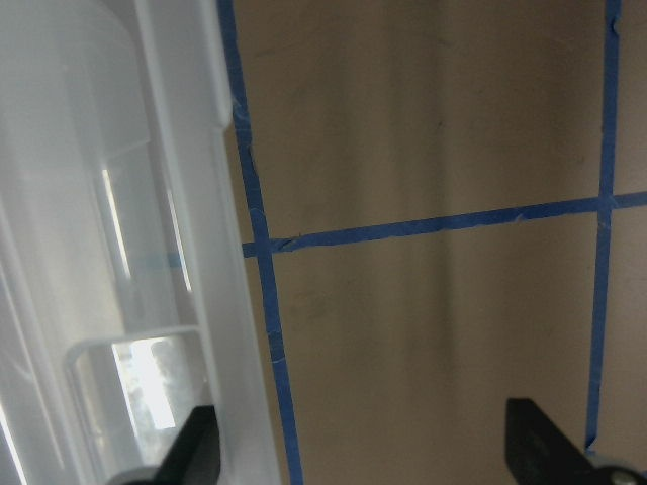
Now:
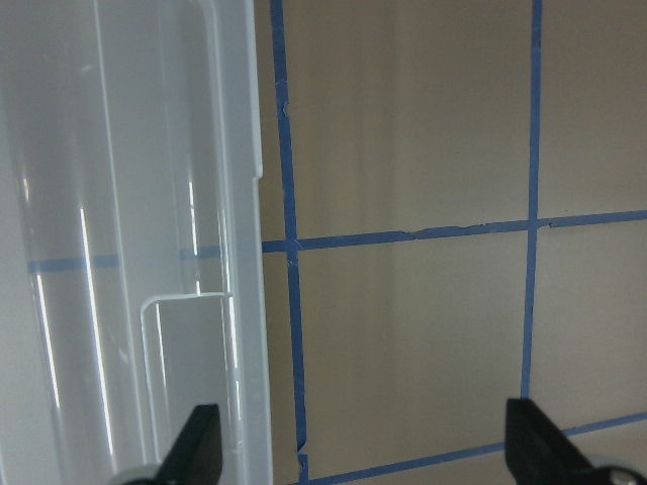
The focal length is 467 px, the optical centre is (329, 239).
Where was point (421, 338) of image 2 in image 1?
out of view
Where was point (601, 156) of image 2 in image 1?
out of view
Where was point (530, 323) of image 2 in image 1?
out of view
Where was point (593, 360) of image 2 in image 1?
out of view
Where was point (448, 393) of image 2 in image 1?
out of view
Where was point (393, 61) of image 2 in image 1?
out of view
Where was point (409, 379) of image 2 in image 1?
out of view
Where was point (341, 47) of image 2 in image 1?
out of view
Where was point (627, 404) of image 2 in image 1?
out of view
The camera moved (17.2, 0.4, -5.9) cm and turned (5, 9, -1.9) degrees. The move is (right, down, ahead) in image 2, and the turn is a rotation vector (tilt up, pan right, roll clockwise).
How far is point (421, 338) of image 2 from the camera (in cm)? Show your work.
Match in image 1: out of view, so can't triangulate
Depth ~ 45.5 cm
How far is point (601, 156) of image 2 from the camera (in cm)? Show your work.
Match in image 1: out of view, so can't triangulate
Depth ~ 46.3 cm
